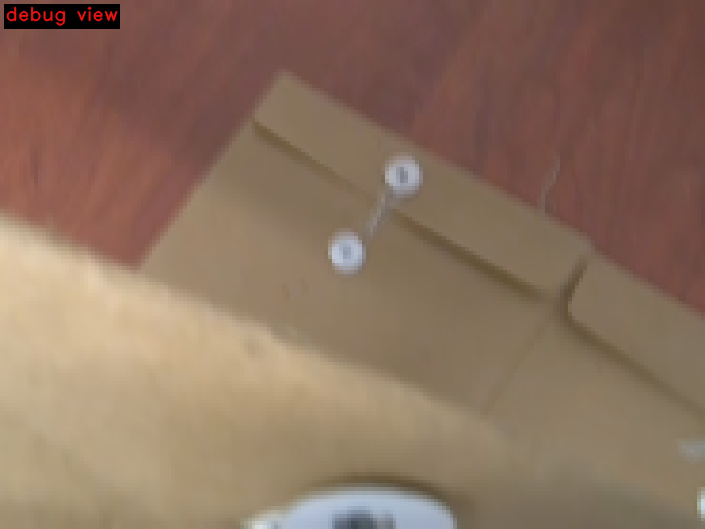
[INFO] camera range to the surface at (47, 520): 0.080 metres
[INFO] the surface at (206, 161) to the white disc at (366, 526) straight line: 0.352 metres
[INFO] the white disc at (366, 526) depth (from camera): 0.087 metres
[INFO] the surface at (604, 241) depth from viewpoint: 0.403 metres
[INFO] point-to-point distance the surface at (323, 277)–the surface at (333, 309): 0.022 metres
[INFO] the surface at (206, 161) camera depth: 0.401 metres
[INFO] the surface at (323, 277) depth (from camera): 0.383 metres
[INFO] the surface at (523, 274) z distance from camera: 0.389 metres
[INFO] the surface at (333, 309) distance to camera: 0.379 metres
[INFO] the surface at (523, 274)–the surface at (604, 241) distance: 0.054 metres
